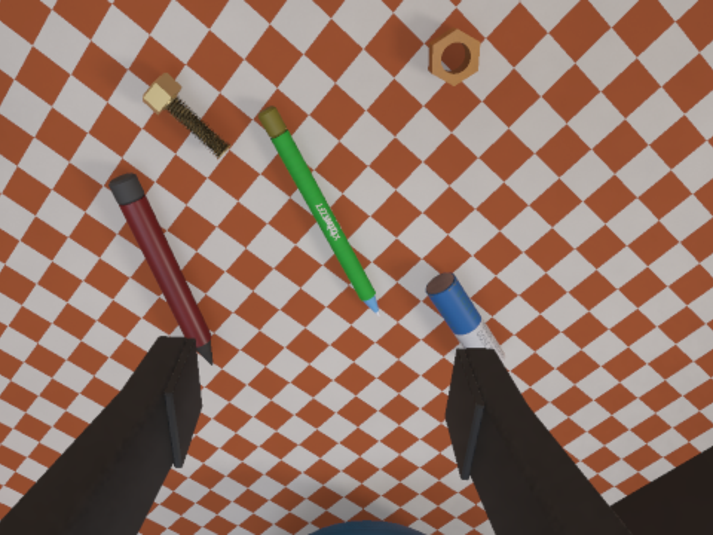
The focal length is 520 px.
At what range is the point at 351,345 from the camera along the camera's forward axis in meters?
0.25

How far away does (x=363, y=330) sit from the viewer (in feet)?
0.81

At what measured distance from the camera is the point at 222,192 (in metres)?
0.21

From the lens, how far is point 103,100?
0.628ft

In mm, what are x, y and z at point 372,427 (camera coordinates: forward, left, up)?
(276, -8, -84)

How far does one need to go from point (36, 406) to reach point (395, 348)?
0.616 ft

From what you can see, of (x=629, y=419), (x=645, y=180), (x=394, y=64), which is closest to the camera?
(x=394, y=64)

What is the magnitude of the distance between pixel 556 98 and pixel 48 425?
0.29 meters

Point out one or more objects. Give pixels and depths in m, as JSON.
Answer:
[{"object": "nut", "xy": [464, 67], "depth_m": 0.187}, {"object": "pen", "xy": [318, 204], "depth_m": 0.207}, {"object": "battery", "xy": [461, 314], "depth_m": 0.227}, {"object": "marker", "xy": [161, 260], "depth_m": 0.212}, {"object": "bolt", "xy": [171, 100], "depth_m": 0.184}]

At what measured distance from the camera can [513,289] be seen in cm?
23.9

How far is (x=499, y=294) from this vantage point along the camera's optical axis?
24.0 cm

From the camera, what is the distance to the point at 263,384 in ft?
0.85

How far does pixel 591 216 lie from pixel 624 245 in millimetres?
22

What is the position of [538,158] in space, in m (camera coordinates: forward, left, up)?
(0.211, -0.071, 0.043)

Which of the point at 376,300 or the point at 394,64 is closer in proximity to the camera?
the point at 394,64

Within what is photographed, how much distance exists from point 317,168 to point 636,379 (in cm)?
18.8

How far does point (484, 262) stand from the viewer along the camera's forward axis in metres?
0.23
